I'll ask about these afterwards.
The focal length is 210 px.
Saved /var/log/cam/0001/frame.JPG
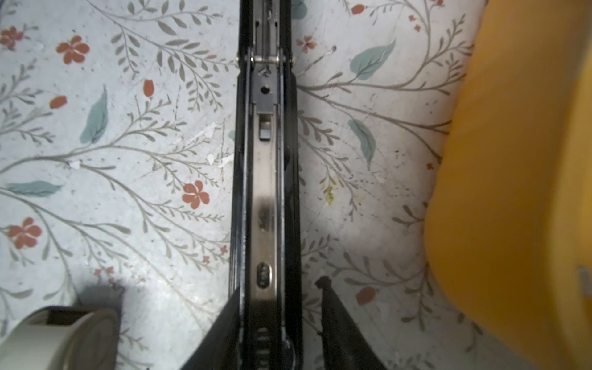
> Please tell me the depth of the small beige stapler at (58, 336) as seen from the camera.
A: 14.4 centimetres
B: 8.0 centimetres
B
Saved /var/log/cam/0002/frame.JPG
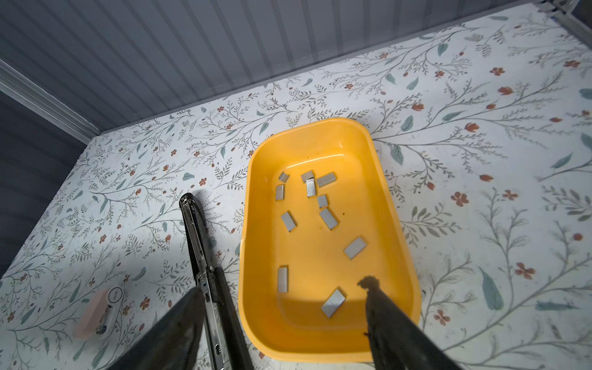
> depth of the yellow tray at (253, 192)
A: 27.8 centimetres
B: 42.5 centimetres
A
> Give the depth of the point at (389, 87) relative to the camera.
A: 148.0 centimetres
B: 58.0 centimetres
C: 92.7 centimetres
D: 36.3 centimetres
D
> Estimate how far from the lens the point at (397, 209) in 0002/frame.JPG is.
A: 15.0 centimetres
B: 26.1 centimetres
B
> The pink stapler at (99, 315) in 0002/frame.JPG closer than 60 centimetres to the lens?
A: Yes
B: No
A
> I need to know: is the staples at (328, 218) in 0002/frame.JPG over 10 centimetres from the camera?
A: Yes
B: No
A
